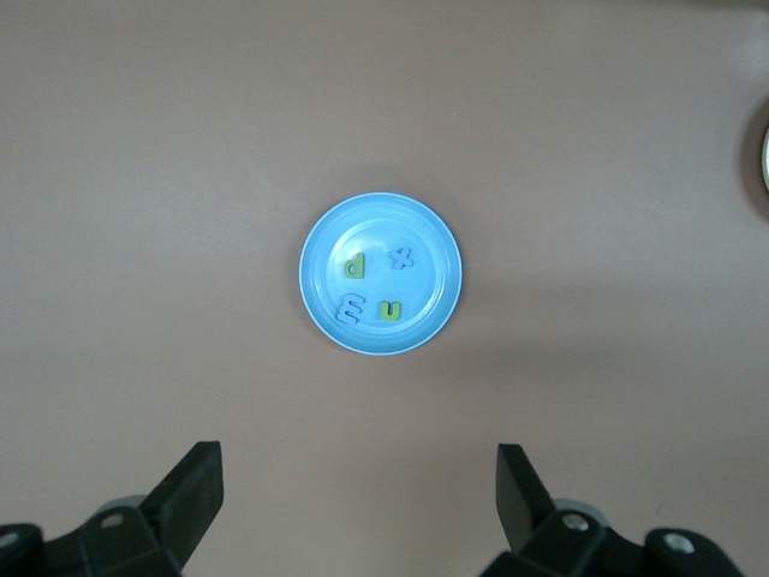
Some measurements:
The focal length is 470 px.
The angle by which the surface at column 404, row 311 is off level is 4 degrees.
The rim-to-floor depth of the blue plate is 1.9cm.
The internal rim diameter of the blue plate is 18.9cm.
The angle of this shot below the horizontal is 85 degrees.
